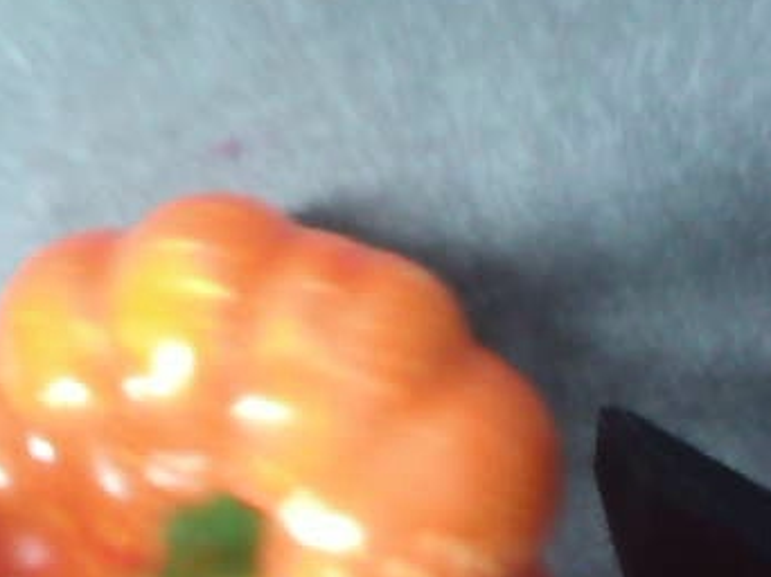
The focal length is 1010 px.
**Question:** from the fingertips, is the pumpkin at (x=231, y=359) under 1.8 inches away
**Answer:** yes

